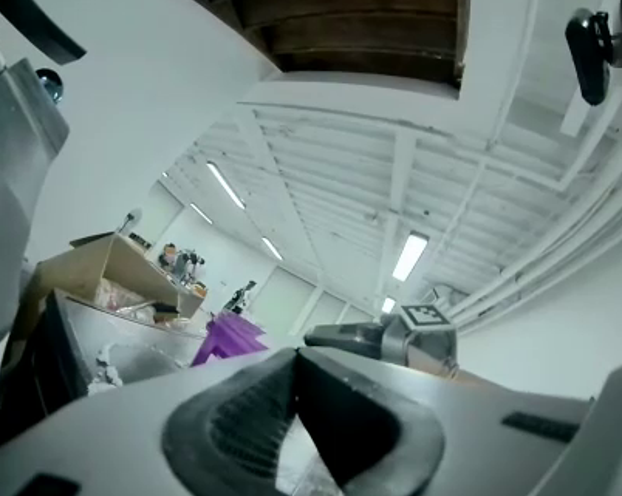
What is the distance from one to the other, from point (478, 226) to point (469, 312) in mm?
1344

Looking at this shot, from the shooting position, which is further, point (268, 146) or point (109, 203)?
point (268, 146)

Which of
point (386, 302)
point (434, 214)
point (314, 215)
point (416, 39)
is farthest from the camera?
point (386, 302)

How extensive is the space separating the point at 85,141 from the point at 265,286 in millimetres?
4560

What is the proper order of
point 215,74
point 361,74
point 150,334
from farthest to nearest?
point 361,74 > point 215,74 > point 150,334

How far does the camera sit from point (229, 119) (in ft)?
8.335

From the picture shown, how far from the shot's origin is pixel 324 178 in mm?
2684

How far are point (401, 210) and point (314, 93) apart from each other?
4.413 feet

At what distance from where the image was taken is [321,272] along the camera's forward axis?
4.974 metres

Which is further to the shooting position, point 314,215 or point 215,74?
point 314,215

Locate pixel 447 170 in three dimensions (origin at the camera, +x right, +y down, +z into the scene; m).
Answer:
(1.111, -0.610, 1.699)

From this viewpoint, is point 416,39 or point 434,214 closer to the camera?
point 416,39

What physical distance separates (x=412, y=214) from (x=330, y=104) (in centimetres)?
145.9

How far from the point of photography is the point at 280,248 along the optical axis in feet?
16.230

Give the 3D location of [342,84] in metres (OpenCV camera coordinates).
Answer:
(0.213, -1.025, 1.273)

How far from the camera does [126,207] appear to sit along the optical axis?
1166 mm

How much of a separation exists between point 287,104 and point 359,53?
68.6 cm

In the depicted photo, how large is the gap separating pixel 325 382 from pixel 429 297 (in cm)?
388.0

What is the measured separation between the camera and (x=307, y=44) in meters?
1.135

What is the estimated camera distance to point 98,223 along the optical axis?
3.405 ft

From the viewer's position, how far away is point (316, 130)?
208.9 cm

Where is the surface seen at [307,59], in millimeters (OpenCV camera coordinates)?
(-9, -1368, 1404)

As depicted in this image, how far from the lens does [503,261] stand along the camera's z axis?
210.3 cm
